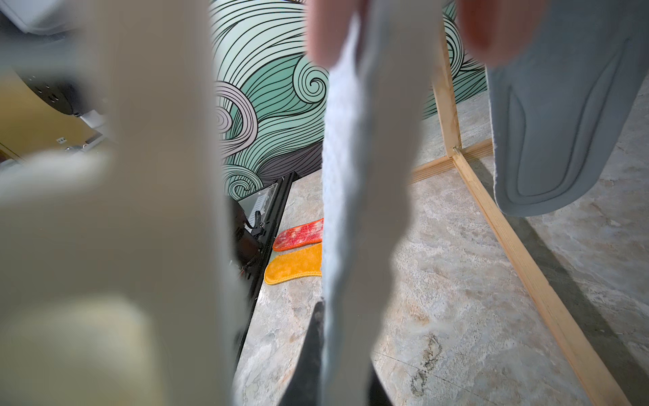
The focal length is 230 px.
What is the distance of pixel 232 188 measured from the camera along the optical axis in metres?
0.83

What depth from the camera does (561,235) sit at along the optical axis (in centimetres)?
25.0

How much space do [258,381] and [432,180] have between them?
0.41 meters

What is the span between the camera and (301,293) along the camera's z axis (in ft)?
1.27

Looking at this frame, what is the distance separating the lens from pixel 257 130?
2.261ft

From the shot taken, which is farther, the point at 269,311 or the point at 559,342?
the point at 269,311

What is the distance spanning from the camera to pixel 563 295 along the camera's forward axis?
0.707ft

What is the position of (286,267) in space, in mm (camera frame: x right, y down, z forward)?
(-85, 123, 448)

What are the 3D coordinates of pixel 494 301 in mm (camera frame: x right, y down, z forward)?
(172, 99, 240)

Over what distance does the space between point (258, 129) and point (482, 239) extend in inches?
24.43

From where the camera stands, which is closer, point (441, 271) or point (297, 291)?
point (441, 271)

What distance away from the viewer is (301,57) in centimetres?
56.5

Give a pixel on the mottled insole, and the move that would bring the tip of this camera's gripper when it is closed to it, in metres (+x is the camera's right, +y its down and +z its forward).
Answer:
[301,234], offset (-0.063, 0.019, 0.412)

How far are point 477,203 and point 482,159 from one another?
0.341 ft

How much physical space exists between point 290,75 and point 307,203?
0.31 m

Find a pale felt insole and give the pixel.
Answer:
(359, 210)

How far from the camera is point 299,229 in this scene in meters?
0.52

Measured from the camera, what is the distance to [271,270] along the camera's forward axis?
18.36 inches

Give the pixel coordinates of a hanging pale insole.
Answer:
(359, 176)

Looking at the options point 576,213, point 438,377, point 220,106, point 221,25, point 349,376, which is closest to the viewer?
point 349,376
